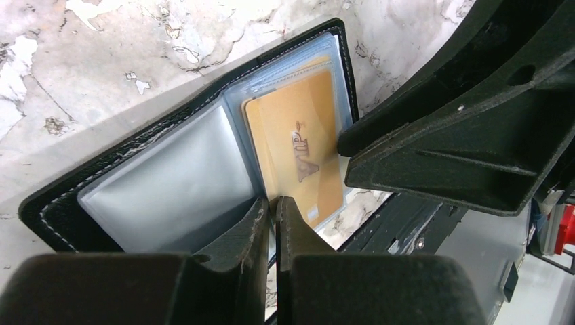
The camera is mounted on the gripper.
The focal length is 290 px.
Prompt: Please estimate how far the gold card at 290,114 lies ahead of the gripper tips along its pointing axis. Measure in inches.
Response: About 1.3 in.

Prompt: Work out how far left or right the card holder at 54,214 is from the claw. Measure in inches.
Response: Left: 2.8 in.

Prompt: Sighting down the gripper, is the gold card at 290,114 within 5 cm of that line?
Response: Yes.

